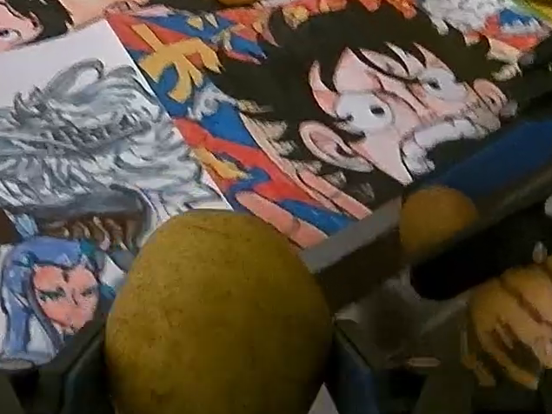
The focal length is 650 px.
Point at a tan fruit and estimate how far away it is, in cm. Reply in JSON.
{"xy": [219, 327], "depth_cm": 13.1}
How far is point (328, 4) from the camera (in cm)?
37.4
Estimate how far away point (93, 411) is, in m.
0.12
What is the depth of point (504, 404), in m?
0.09
